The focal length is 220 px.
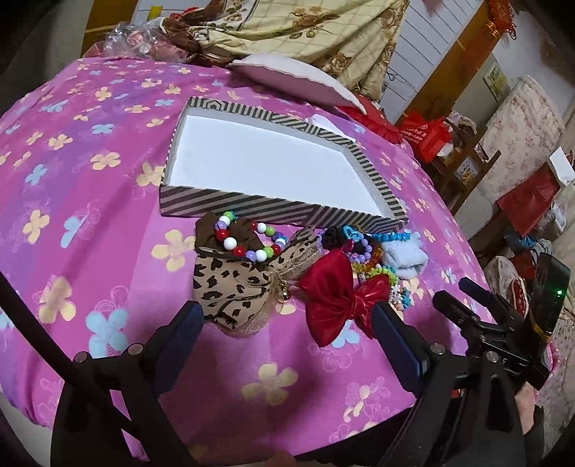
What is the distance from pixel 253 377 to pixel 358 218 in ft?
0.667

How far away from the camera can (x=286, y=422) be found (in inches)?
4.67

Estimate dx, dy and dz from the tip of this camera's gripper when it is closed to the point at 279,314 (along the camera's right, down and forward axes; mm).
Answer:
(-6, 24, 41)

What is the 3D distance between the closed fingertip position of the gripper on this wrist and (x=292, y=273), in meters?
0.052

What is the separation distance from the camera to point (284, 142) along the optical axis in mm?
346

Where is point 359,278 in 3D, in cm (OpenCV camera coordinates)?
(7.8, 4.1, 23.0)

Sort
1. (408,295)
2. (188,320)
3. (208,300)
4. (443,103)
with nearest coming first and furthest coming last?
(188,320)
(208,300)
(408,295)
(443,103)

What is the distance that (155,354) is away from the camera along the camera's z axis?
0.064m

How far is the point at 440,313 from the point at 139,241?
0.390 metres

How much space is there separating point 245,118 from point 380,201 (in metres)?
0.267

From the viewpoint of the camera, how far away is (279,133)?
1.185 ft

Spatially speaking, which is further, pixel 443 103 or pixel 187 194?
pixel 443 103

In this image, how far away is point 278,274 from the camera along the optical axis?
175 mm

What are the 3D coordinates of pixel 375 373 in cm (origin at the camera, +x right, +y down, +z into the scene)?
(8.4, 12.6, 17.2)

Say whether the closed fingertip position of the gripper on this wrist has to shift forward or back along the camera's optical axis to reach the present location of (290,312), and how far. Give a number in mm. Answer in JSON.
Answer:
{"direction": "forward", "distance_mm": 46}

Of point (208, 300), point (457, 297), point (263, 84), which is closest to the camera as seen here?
point (208, 300)

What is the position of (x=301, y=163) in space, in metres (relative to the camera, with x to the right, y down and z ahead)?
(0.022, -0.120, 0.328)

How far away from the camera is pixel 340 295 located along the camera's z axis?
0.598 ft

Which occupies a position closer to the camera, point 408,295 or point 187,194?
point 187,194

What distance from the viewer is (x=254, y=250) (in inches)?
6.79

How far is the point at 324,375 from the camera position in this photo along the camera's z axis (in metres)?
0.154

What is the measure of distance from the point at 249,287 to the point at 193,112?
11.96 inches

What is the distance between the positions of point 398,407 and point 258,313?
0.178 metres

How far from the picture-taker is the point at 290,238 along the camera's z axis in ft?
0.717

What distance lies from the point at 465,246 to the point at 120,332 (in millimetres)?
795

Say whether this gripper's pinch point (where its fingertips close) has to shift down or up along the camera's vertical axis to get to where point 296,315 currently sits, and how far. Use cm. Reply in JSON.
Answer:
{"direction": "down", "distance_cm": 2.7}

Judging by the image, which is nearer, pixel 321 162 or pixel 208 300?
pixel 208 300
